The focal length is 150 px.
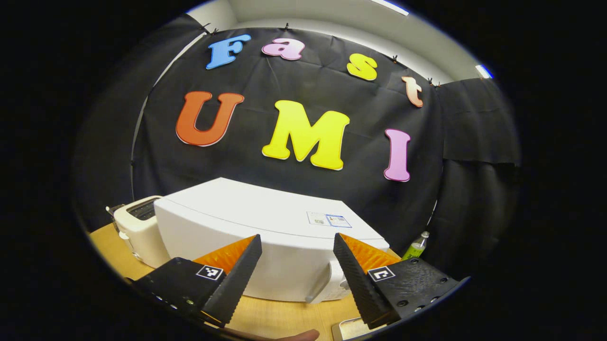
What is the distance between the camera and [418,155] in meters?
0.63

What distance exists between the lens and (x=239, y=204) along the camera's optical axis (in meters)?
0.26

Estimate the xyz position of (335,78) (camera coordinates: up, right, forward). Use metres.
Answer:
(0.515, 0.161, 0.576)

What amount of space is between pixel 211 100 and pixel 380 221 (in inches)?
39.75

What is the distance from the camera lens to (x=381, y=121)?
628 millimetres

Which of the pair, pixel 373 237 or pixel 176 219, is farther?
pixel 373 237

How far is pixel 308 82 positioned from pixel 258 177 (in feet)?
1.73

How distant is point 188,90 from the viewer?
46.0 cm

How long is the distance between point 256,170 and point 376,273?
563mm

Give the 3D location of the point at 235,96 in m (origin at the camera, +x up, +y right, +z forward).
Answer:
(0.374, -0.283, 0.525)

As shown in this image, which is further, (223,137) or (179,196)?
(223,137)

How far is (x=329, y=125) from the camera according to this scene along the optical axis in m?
0.60

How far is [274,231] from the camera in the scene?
0.628 feet

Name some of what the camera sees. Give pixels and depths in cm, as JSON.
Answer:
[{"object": "microwave oven", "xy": [265, 246], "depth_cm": 16.6}]

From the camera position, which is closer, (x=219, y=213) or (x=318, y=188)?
(x=219, y=213)

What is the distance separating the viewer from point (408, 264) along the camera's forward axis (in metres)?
0.06

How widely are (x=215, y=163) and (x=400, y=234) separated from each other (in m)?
1.01

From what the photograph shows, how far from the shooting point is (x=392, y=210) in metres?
0.64
